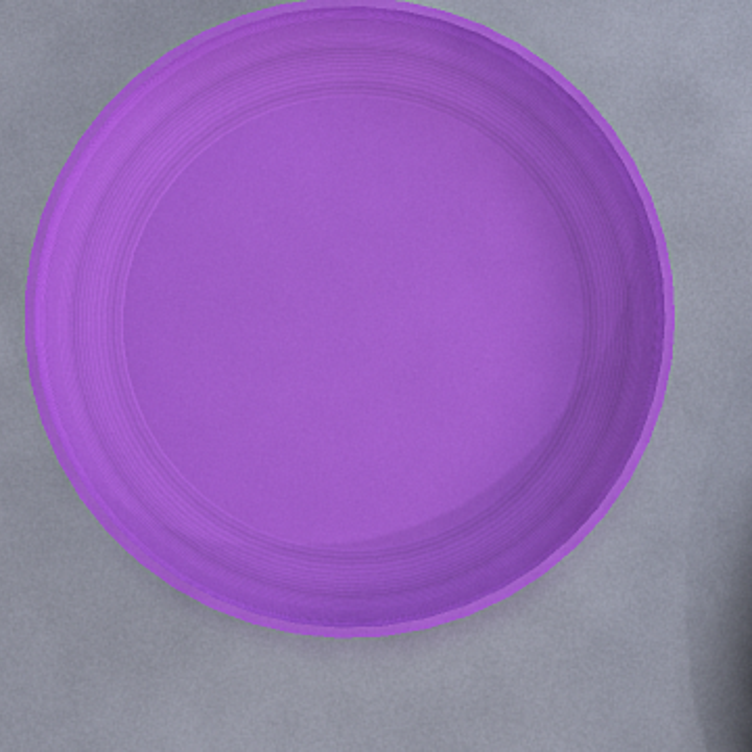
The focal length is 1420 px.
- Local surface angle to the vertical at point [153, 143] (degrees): 67
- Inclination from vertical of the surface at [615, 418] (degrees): 60
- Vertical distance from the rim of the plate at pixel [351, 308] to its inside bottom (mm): 12
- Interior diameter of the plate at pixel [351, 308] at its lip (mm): 130
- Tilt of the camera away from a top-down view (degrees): 7
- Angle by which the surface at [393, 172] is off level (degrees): 0
